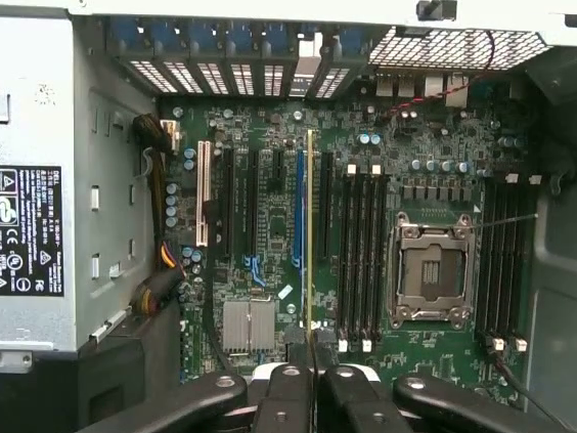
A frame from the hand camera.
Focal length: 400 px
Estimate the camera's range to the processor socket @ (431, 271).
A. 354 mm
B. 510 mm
A. 354 mm

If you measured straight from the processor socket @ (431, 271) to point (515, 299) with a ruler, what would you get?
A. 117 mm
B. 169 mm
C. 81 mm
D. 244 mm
C. 81 mm

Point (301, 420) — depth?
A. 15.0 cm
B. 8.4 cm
B. 8.4 cm

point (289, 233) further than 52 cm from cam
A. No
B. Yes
A. No

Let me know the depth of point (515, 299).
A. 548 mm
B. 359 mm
B. 359 mm

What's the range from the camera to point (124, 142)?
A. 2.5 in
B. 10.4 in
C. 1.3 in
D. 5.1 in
B. 10.4 in

